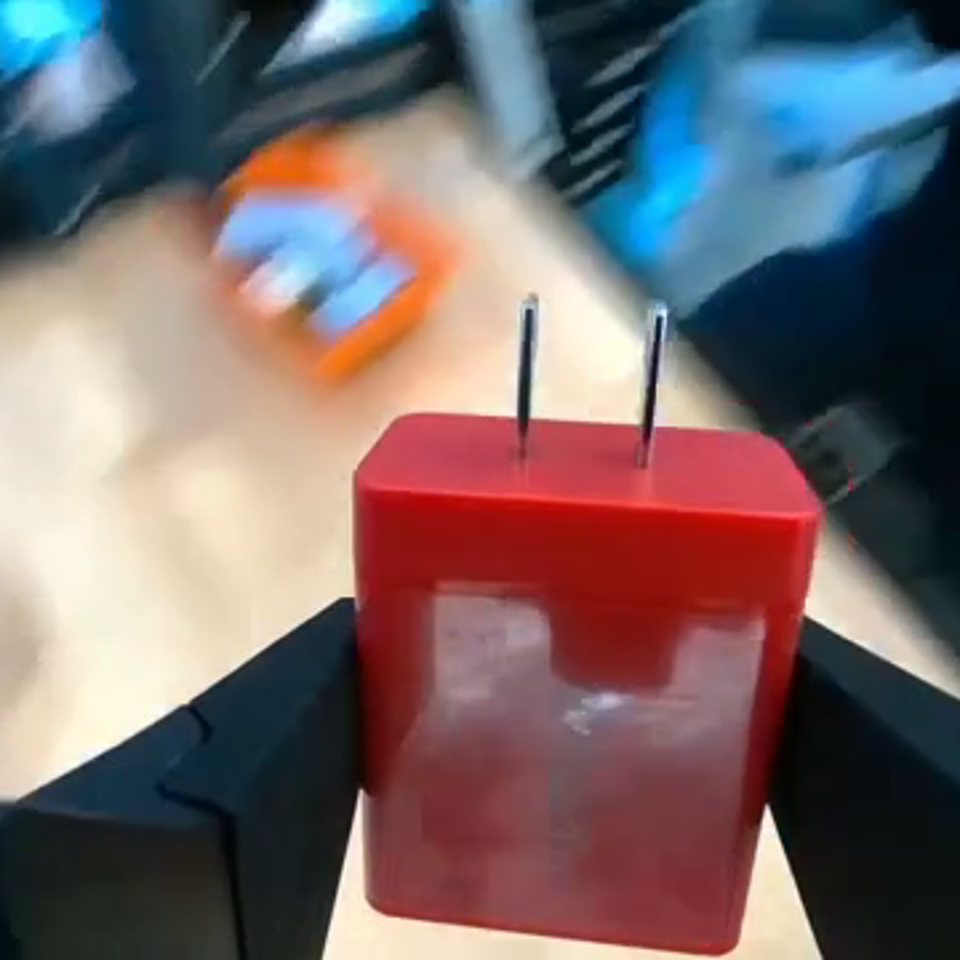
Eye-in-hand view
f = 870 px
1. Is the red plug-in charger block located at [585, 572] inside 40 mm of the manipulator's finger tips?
Yes
